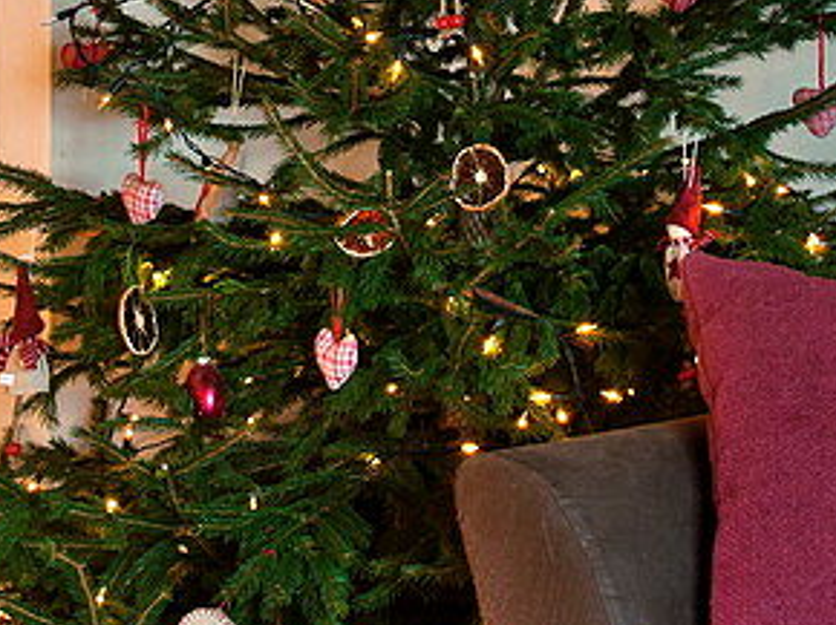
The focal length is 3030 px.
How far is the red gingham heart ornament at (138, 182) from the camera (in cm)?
339.6
